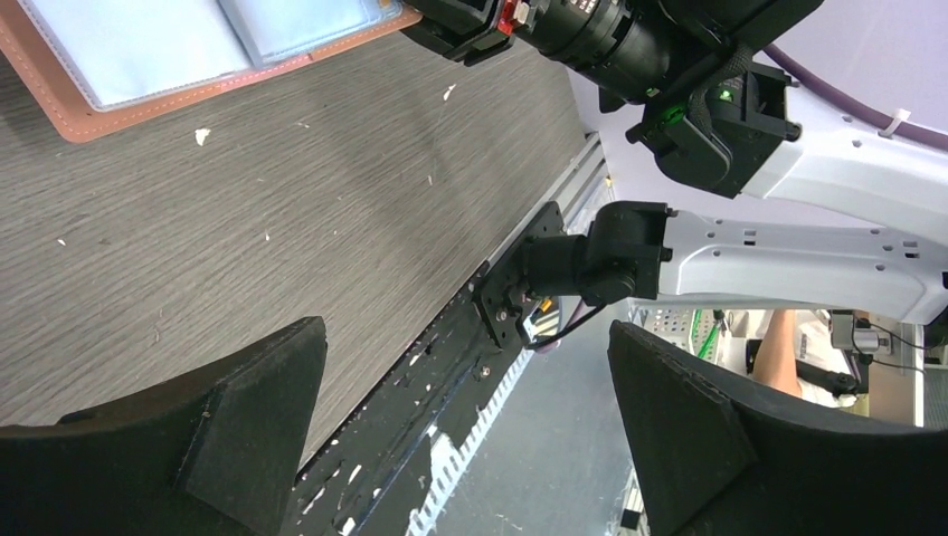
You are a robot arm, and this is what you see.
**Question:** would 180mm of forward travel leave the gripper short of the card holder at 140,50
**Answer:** no

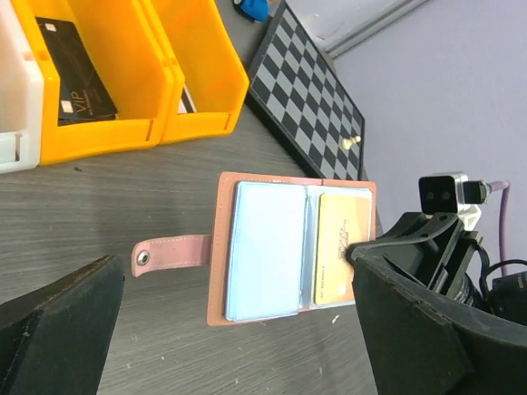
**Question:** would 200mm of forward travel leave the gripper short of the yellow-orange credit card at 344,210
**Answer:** no

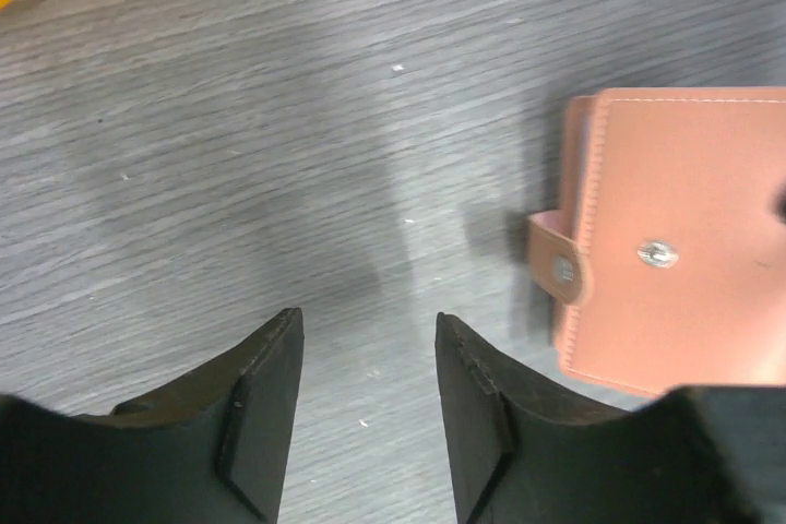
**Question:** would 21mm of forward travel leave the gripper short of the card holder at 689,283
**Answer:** no

